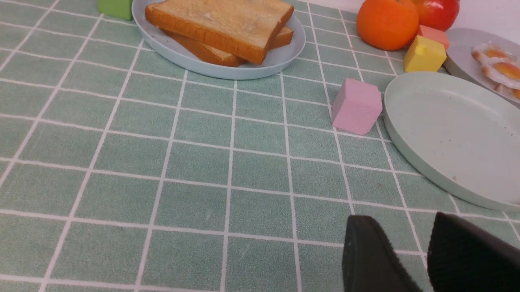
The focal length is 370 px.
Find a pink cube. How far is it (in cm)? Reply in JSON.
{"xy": [357, 106], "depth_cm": 32.2}
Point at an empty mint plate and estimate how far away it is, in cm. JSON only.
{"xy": [455, 134], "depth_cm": 37.1}
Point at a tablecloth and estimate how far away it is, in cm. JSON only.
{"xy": [162, 162], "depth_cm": 26.6}
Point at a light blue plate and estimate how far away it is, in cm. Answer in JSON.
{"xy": [280, 61], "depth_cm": 38.8}
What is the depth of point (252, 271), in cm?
22.1
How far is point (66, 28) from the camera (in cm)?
35.6
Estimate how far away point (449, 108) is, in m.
0.403
